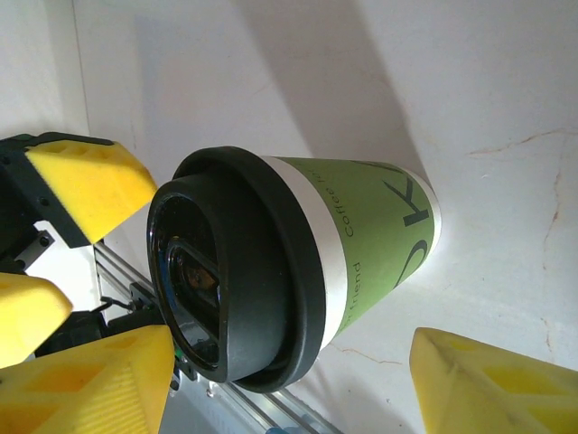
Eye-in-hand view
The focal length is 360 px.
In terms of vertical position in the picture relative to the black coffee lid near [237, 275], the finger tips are further down.
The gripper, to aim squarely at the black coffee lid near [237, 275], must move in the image up.
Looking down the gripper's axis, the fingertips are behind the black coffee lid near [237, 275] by 1 cm.
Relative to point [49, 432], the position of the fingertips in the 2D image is higher.
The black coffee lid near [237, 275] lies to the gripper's left.
